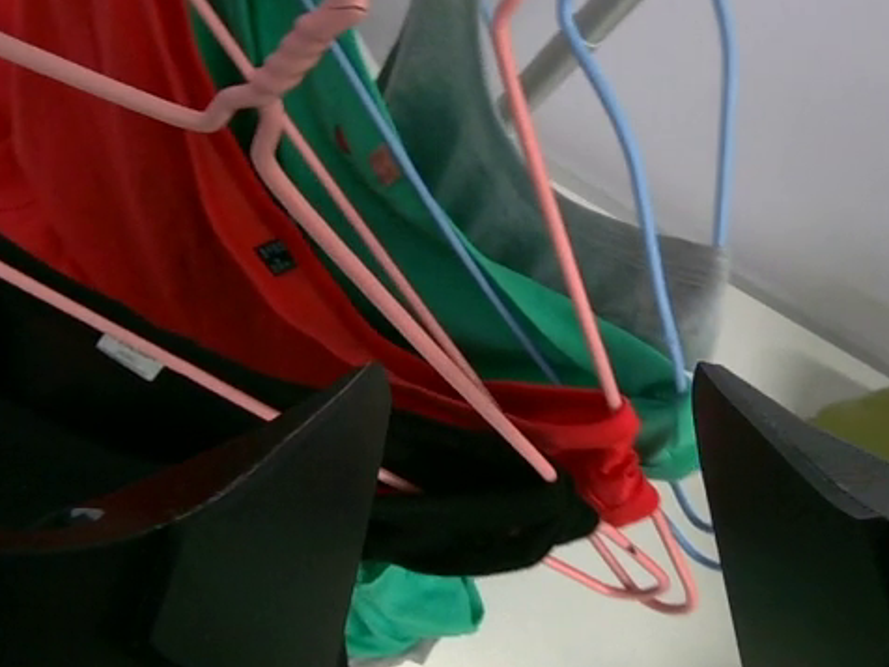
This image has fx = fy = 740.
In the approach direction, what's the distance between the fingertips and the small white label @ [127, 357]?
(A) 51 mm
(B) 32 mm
A

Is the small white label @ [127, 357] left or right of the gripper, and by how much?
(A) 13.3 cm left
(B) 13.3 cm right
A

